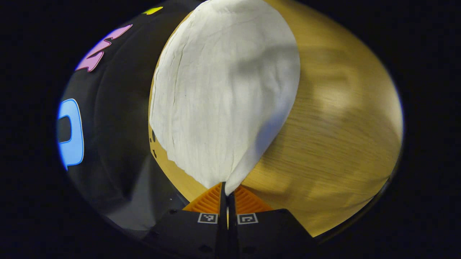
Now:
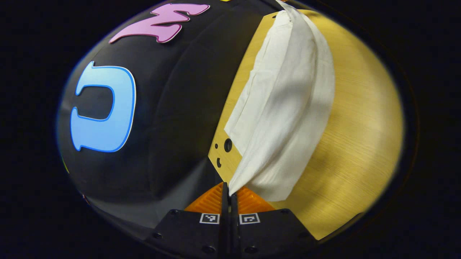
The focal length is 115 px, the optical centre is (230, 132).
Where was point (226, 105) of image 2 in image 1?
[146, 102]
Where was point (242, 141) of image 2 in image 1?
[154, 128]
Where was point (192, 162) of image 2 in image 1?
[135, 158]
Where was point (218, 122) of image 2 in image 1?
[144, 118]
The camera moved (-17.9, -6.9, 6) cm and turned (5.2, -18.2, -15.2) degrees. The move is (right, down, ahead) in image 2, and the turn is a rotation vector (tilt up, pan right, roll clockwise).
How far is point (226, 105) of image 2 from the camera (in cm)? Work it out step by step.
In image 1: (146, 102)
Lens distortion: too large to triangulate
Estimated depth ≈ 48.8 cm
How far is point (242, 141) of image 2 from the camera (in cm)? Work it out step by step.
In image 1: (154, 128)
Lens distortion: too large to triangulate
Estimated depth ≈ 36.3 cm
